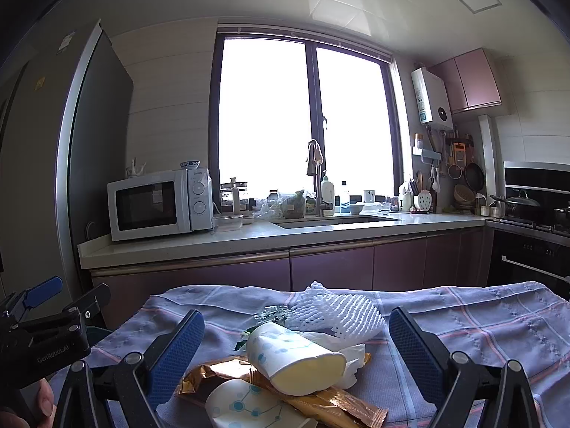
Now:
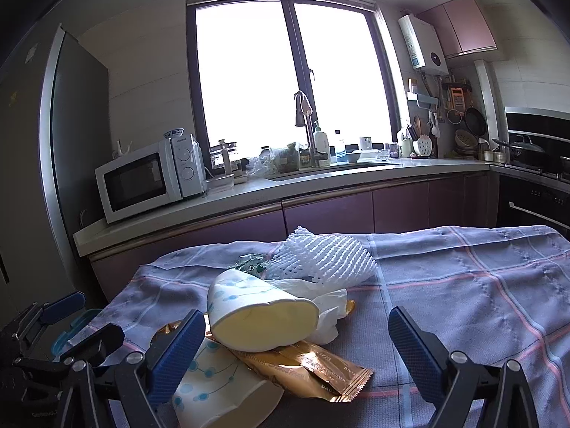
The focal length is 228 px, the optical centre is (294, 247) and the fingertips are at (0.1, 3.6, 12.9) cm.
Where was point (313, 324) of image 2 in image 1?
[340, 373]
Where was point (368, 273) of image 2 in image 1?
[378, 329]
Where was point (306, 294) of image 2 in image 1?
[329, 346]
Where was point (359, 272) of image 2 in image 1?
[372, 329]
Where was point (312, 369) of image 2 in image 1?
[345, 409]
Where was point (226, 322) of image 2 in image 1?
[283, 373]
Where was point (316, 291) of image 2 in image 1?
[337, 344]
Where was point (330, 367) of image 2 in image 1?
[357, 407]
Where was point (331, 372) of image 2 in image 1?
[358, 410]
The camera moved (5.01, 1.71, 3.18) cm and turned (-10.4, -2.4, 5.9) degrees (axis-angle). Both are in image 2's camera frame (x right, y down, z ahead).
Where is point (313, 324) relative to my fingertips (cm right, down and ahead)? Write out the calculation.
Same point in image 1: (340, 373)
Lens distortion: too large to triangulate
Depth: about 17.6 cm
Right of the camera: about 1.5 cm
Down from the camera: about 6.3 cm
Offset = (right, down, depth) - fingertips = (1.5, 6.3, 17.6) - (0.1, 3.6, 12.9) = (1.4, 2.7, 4.7) cm
Between the fingers? no
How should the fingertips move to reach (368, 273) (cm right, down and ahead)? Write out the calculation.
Same point in image 1: (378, 329)
Lens distortion: too large to triangulate
Depth: about 27.8 cm
Right of the camera: about 9.4 cm
Down from the camera: about 3.3 cm
Offset = (right, down, depth) - fingertips = (9.4, 3.3, 27.8) - (0.1, 3.6, 12.9) = (9.3, -0.3, 14.9) cm
Between the fingers? no
